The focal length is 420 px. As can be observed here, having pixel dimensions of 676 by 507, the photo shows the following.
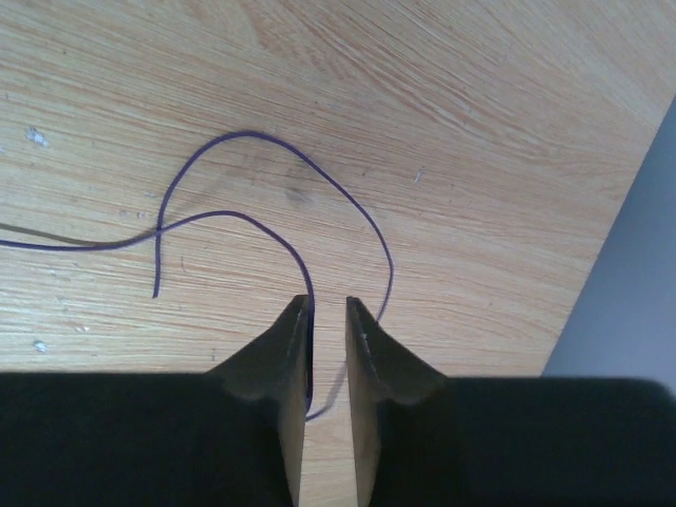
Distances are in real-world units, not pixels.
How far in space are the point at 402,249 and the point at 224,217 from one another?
0.109 metres

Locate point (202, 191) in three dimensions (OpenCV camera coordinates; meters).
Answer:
(-0.059, -0.027, 0.177)

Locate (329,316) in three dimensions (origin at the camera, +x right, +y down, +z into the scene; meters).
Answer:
(-0.007, 0.034, 0.238)

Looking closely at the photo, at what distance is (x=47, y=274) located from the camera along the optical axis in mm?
159

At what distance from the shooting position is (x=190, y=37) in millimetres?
153

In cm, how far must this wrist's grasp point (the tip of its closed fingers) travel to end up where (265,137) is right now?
8.1

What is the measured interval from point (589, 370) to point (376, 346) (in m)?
0.433

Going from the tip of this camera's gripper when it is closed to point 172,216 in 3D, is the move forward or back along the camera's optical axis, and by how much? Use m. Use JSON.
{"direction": "forward", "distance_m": 0.026}

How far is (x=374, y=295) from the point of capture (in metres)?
0.249

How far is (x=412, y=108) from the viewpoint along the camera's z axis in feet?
0.699

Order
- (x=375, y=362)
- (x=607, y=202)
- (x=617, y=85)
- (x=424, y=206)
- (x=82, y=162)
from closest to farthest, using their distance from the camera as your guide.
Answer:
(x=375, y=362)
(x=82, y=162)
(x=424, y=206)
(x=617, y=85)
(x=607, y=202)

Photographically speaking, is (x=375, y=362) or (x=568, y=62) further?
(x=568, y=62)

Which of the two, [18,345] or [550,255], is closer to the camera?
[18,345]

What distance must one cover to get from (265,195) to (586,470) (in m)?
0.176

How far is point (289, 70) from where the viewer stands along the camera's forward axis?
17.6cm

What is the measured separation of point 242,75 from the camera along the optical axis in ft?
0.548

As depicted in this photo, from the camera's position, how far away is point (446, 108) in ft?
0.734

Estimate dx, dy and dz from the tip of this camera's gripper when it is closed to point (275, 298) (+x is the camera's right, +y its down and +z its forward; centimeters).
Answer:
(-2.8, 0.4, 6.6)

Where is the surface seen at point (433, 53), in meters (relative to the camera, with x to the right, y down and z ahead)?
(0.047, -0.102, 0.207)

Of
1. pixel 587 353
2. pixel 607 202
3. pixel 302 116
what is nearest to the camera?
pixel 302 116

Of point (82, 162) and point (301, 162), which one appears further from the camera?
point (301, 162)

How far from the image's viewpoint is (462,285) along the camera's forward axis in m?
0.287

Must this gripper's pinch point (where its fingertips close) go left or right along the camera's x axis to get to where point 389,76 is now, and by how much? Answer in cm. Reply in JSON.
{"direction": "right", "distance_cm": 2.9}

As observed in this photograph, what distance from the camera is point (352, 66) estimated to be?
7.42 inches

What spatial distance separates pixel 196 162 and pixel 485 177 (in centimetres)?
17.4

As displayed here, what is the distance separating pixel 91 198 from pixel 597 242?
376mm

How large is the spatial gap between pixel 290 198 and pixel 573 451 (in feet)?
0.582
